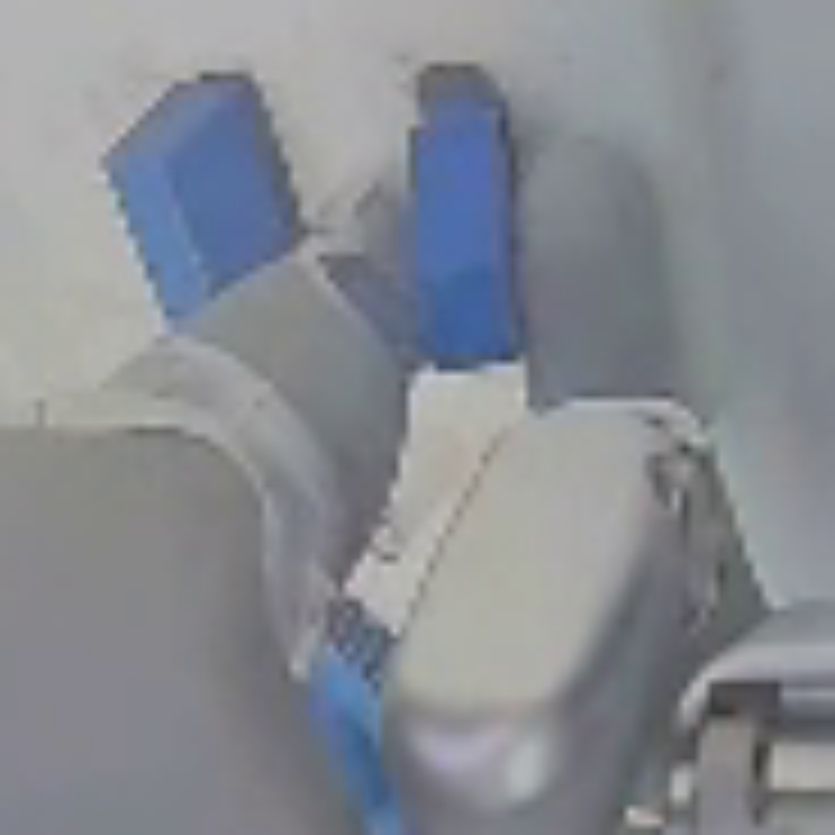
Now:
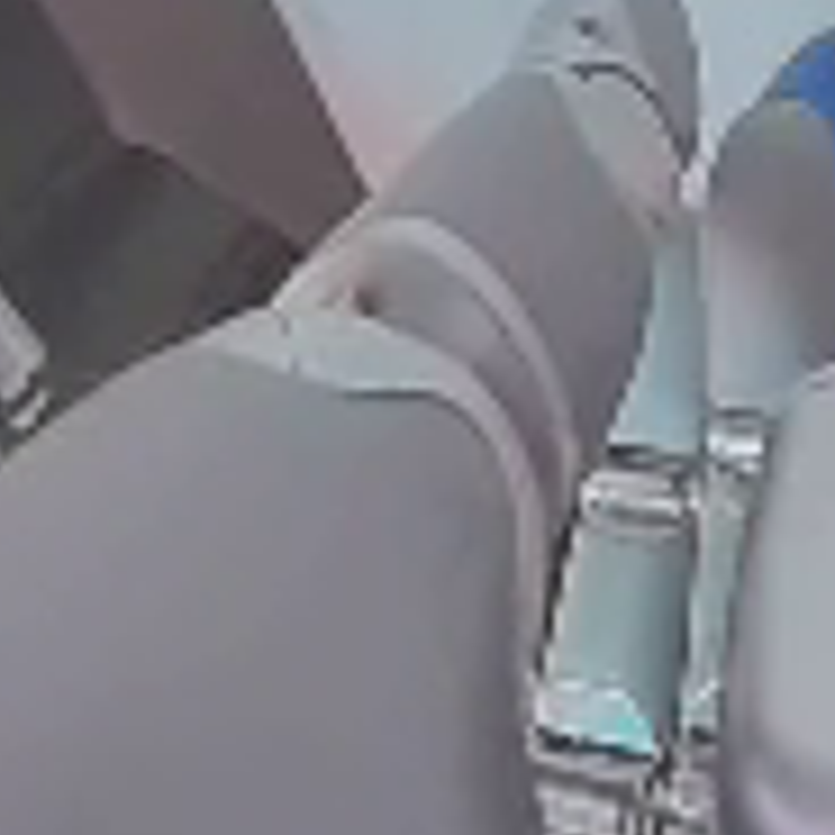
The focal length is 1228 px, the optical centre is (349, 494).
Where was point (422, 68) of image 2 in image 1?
out of view
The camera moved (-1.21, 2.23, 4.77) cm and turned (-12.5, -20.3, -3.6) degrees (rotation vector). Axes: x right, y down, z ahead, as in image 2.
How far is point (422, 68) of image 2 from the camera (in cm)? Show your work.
Same point in image 1: out of view, so can't triangulate
Depth: about 30.1 cm
